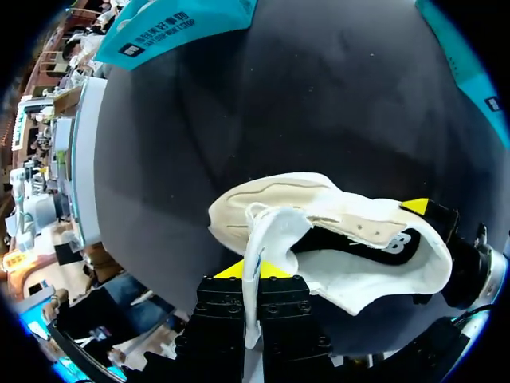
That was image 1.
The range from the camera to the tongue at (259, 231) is 110mm.
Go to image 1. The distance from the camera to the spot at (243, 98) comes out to 210mm.
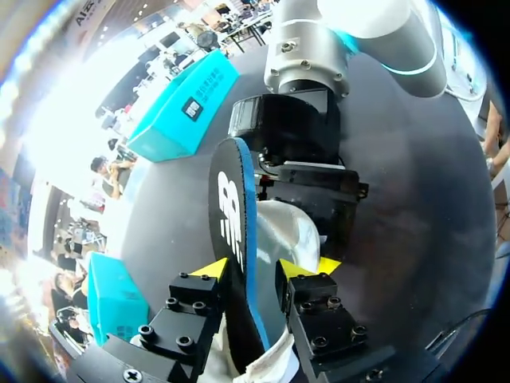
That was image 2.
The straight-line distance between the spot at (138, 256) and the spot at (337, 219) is 520mm.
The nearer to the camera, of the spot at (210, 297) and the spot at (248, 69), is the spot at (210, 297).
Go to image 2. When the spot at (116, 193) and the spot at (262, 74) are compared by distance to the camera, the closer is the spot at (262, 74).
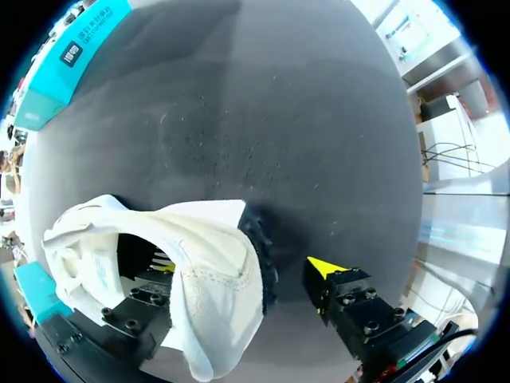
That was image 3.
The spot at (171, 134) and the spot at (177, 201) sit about 68mm from each other.
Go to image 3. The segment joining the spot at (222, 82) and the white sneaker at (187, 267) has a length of 176mm.
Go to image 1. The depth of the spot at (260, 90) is 199mm.
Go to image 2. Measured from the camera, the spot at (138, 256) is 395mm away.
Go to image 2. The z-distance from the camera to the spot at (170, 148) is 397mm.
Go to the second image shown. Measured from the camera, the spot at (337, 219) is 133mm away.
